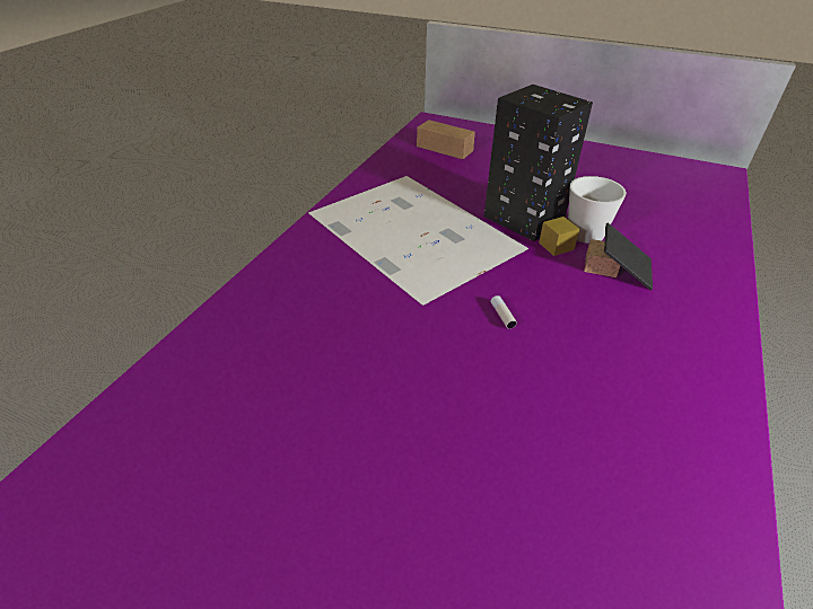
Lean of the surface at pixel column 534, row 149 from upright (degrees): 0 deg
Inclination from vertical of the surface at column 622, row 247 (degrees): 57 deg
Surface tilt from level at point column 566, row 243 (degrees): 90 deg
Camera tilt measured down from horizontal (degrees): 41 deg
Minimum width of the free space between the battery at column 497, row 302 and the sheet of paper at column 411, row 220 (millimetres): 55 millimetres
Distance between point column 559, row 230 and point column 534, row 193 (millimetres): 65 millimetres
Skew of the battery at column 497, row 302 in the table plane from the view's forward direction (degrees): 16 deg
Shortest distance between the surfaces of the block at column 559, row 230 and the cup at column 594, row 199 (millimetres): 12 millimetres
